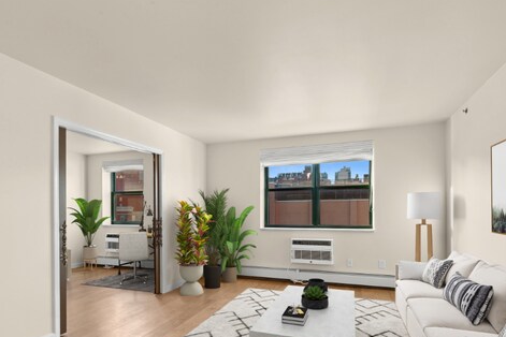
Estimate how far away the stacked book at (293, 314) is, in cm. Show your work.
Endpoints: (281, 315), (307, 315)
Physical span ≈ 20.2 cm
Apparent span = 307 − 281 = 26 px
Focal length ≈ 340 px
Depth = focal length × physical span ÷ apparent span = 340 × 20.2 ÷ 26 = 264.2 cm
